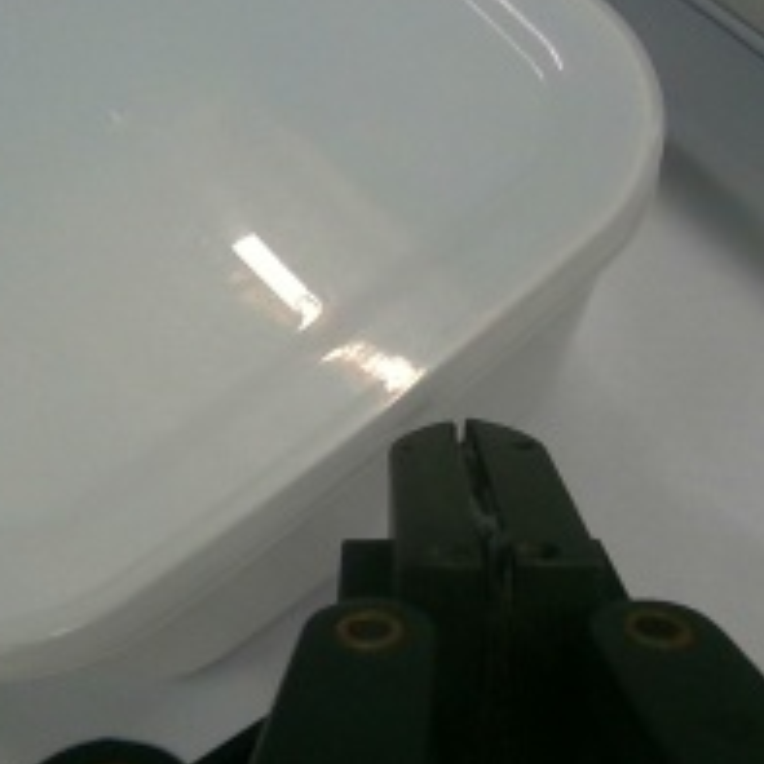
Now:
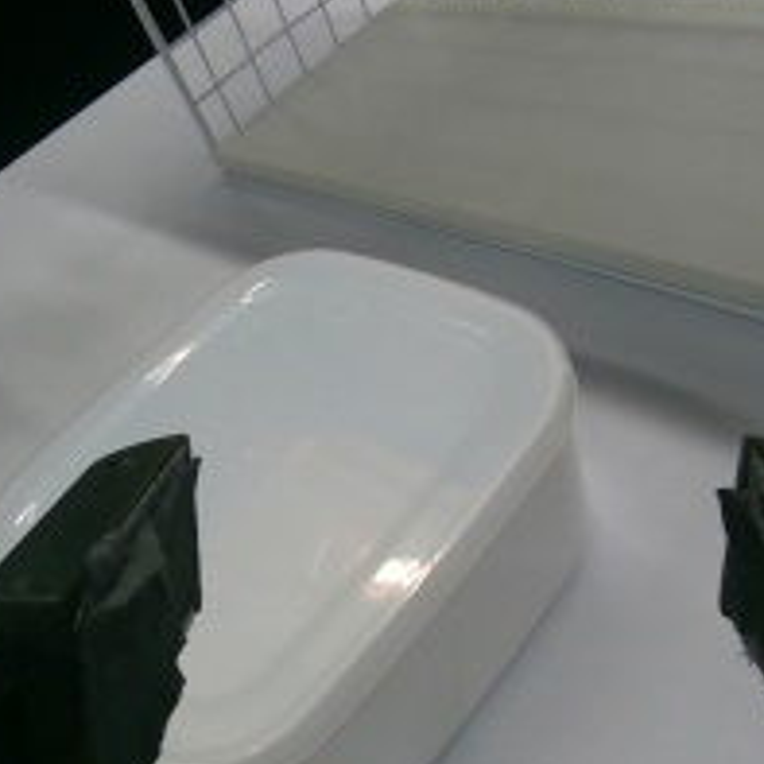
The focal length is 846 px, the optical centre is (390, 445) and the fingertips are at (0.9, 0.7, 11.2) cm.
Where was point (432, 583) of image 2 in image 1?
[400, 410]
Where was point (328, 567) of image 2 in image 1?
[243, 326]
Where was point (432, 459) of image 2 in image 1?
[419, 224]
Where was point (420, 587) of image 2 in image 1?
[386, 411]
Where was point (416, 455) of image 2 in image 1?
[397, 209]
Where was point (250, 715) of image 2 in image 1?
[60, 570]
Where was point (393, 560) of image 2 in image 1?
[347, 355]
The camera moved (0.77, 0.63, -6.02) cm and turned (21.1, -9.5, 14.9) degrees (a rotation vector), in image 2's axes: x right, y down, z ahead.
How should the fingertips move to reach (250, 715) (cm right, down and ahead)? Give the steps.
Same point in image 1: (60, 570)
Lens distortion: small
Corrected for the turn = (60, 570) rotated by (-21.1, 9.5, -14.9) degrees = (266, 981)
Shift in y = 981 − 715 = 266 px
Pixels from centre = 981 − 445 = 536 px
Depth = (focal length × move down − pixels from centre × move ahead) ÷ shift = (846 × 0.63 − 536 × (-6.02)) ÷ 266 = (532.98 − (-3226.72)) ÷ 266 = 3759.7 ÷ 266 = 14.1 cm
Right of the camera = (x − centre x) × depth ÷ focal length = (250 − 390) × 14.1 ÷ 846 = -2.3 cm
Down from the camera = (y − centre y) × depth ÷ focal length = (715 − 445) × 14.1 ÷ 846 = 4.5 cm
Offset = (right, down, depth) − fingertips = (-2.3, 4.5, 14.1) − (0.9, 0.7, 11.2) = (-3.2, 3.8, 2.9) cm
Between the fingers? no
